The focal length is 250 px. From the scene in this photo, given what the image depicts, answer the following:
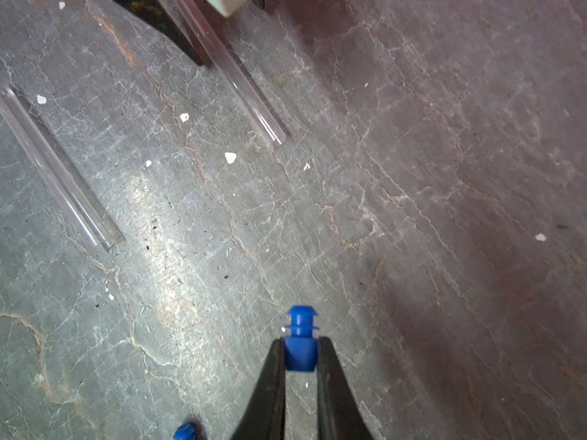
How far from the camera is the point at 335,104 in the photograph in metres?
0.197

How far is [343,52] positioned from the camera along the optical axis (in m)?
0.202

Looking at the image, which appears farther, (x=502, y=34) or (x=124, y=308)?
(x=502, y=34)

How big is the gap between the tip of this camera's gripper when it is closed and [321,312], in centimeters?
8.6

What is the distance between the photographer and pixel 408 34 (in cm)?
20.3

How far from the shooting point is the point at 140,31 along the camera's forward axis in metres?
0.206

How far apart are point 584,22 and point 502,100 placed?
0.100 metres

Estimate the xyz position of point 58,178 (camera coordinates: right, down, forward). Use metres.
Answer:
(-0.179, -0.030, 0.190)

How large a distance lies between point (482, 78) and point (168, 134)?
0.841 ft

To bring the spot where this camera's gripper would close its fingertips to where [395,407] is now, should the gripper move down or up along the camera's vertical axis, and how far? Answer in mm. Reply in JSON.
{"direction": "down", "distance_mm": 72}

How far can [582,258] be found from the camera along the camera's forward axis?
0.181 m

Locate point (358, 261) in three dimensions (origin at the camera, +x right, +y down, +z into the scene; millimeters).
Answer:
(49, 29, 183)

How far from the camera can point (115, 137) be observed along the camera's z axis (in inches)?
7.70

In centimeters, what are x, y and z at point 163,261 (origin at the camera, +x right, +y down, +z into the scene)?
(-9.6, 2.8, 18.4)

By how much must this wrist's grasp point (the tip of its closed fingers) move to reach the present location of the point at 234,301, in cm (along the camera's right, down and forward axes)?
(-4.4, 0.6, 8.5)

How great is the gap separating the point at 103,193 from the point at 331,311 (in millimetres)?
192

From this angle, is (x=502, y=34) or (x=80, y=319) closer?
(x=80, y=319)

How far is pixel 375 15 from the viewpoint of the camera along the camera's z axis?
0.674 ft

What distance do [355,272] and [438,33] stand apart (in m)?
0.198

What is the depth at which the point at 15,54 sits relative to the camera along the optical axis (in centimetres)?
20.4

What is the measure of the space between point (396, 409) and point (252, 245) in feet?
0.483

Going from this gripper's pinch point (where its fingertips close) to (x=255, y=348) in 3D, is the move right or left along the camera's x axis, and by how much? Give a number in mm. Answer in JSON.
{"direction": "left", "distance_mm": 28}

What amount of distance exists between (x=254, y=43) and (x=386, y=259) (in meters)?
0.193

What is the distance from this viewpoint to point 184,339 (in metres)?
0.178
